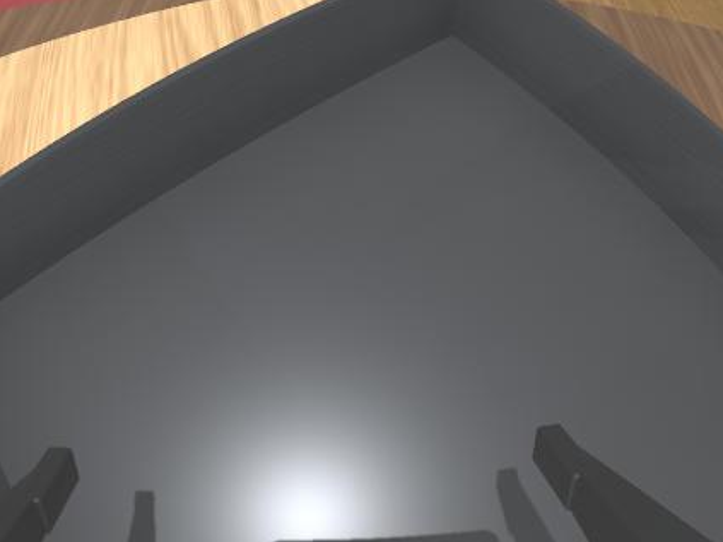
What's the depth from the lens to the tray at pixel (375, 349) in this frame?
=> 16.8 centimetres
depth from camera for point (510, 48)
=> 21.6 centimetres
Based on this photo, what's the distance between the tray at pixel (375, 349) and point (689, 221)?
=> 12.9 centimetres
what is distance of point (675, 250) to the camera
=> 18.9 centimetres
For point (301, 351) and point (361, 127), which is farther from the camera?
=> point (361, 127)
